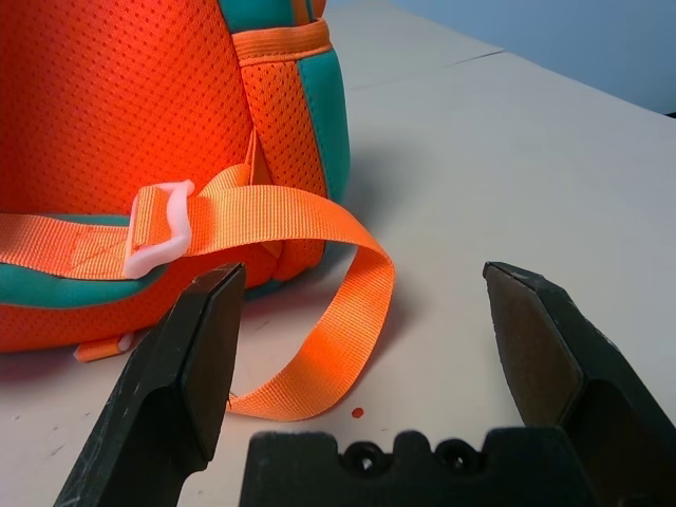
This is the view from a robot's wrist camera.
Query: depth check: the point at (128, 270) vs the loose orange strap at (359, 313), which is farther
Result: the loose orange strap at (359, 313)
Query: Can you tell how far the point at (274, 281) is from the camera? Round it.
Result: approx. 21 centimeters
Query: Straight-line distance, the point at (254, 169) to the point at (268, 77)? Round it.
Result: approx. 4 centimeters
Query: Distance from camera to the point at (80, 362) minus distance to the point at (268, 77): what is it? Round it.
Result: approx. 4 centimeters
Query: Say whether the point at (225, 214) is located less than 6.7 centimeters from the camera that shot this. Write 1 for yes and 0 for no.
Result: 0
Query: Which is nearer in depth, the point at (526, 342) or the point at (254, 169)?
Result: the point at (526, 342)
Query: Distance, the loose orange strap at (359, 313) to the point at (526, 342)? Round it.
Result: approx. 9 centimeters
